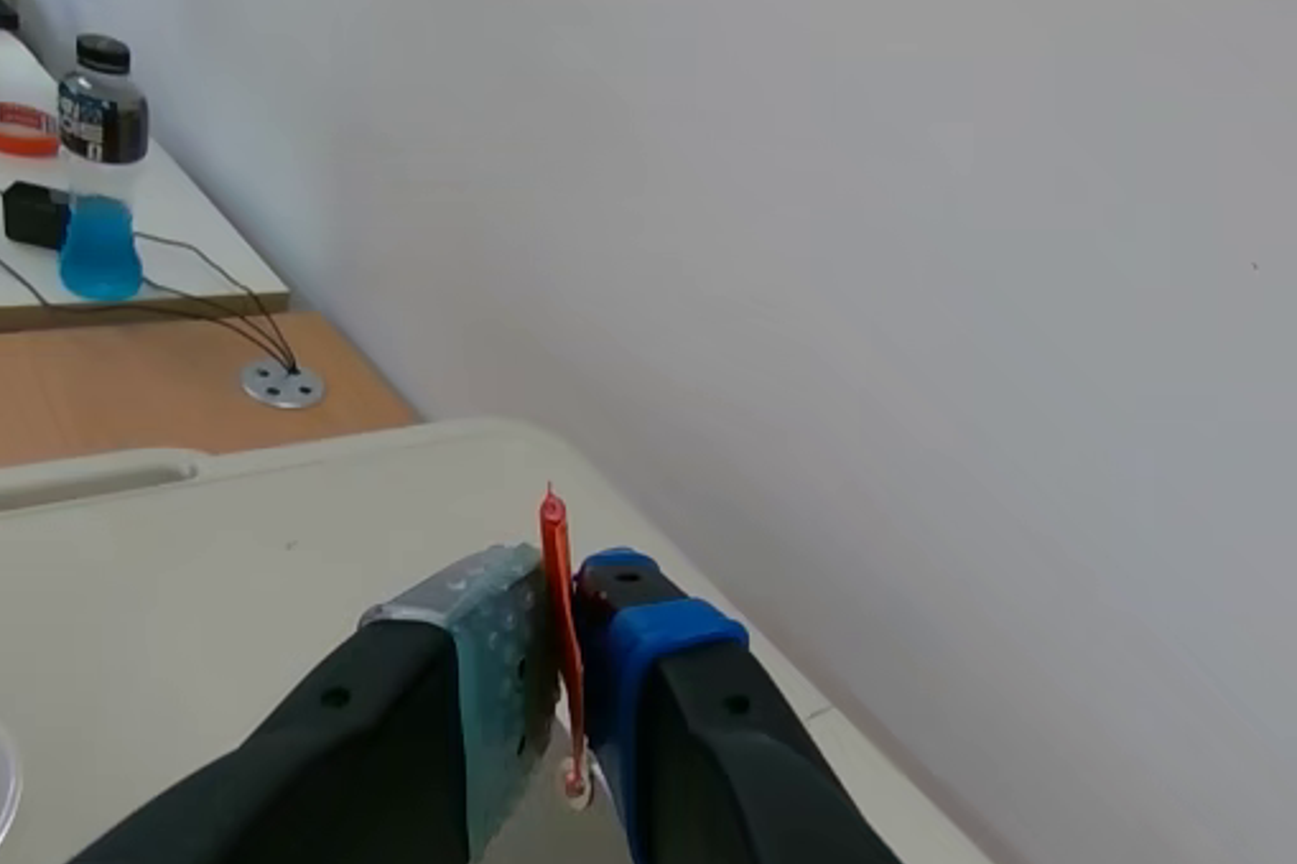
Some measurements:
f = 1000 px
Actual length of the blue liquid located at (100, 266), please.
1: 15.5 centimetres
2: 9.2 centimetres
2: 9.2 centimetres
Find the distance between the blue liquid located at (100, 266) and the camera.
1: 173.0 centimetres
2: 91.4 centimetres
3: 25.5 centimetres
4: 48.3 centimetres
2: 91.4 centimetres
